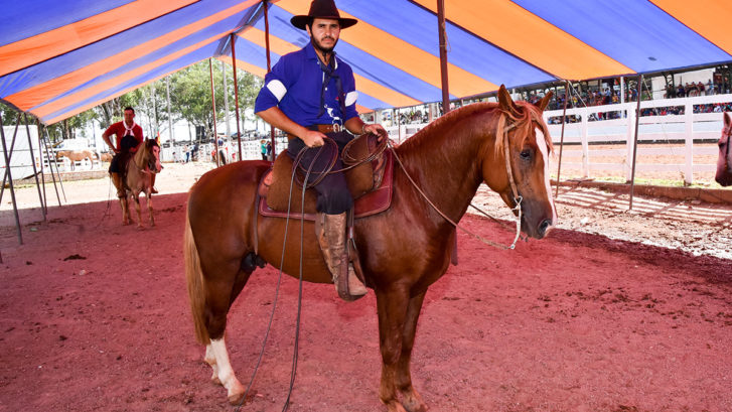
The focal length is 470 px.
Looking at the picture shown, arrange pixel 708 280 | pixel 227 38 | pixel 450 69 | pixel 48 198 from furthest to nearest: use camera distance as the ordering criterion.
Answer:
pixel 48 198, pixel 227 38, pixel 450 69, pixel 708 280

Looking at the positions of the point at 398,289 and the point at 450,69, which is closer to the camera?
the point at 398,289

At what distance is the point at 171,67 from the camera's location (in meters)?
13.9

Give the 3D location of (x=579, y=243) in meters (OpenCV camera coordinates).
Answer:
(3.40, 0.59, 7.45)

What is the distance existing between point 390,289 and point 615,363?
203 centimetres

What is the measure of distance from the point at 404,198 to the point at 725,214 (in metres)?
8.48

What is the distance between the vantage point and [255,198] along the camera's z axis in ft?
10.7

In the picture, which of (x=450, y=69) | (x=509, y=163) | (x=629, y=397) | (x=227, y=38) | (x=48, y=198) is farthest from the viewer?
(x=48, y=198)

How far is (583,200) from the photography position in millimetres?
10891

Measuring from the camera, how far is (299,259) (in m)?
3.10

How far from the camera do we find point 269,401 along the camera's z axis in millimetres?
3244

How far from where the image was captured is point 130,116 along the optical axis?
33.6ft

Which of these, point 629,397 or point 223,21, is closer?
point 629,397

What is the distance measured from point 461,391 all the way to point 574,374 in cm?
87

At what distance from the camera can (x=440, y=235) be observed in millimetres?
2824

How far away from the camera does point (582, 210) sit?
32.9 feet

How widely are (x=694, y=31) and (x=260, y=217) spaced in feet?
19.5

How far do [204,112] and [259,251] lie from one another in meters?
56.4

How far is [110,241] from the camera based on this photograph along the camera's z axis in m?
9.03

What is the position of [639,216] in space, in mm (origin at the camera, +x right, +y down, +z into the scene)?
(5267, 194, 9000)

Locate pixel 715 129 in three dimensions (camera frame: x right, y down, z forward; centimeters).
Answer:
(1103, -242, 1477)

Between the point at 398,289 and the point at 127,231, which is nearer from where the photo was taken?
the point at 398,289

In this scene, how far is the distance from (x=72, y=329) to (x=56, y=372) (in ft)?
3.35
